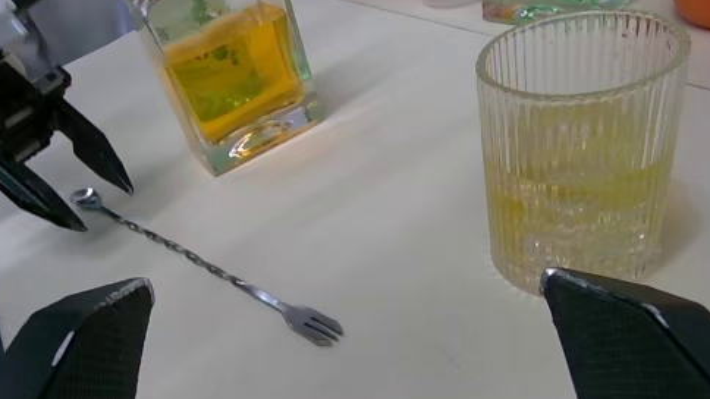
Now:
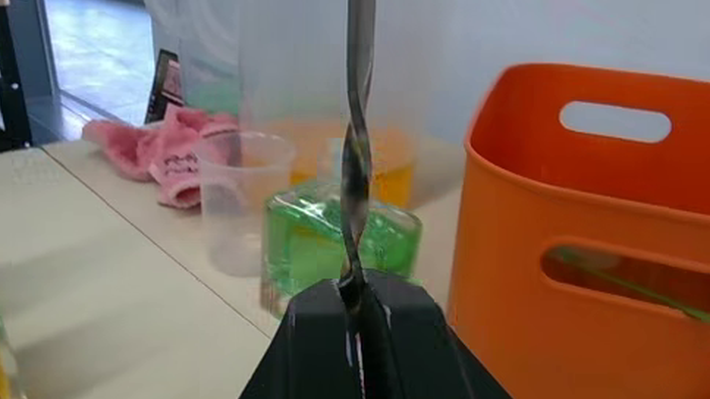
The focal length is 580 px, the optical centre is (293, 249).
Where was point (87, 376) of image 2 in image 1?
[353, 88]
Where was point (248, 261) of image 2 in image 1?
out of view
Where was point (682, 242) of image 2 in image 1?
out of view
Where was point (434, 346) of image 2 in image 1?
on the gripper
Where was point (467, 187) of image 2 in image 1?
out of view
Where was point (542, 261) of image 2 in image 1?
out of view
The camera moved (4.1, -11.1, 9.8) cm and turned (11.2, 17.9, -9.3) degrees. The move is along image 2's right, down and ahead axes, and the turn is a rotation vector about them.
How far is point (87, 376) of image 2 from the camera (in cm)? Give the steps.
Match in image 1: (353, 88)
Lens distortion: small
With the camera's turn undone = (353, 88) rotated by (-11.2, -17.9, 9.3) degrees = (187, 201)
Parallax in y = 201 - 376 = -175 px
Pixels from centre = 201 - 249 = -48 px
Depth = (focal length * move down - pixels from centre * move ahead) / parallax = (580 * (-11.1) - (-48) * 9.8) / (-175) = (-6438 - (-470.4)) / (-175) = -5967.6 / (-175) = 34.1 cm
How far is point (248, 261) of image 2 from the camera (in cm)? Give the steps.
Match in image 1: out of view, so can't triangulate
Depth by eye ~ 42.7 cm
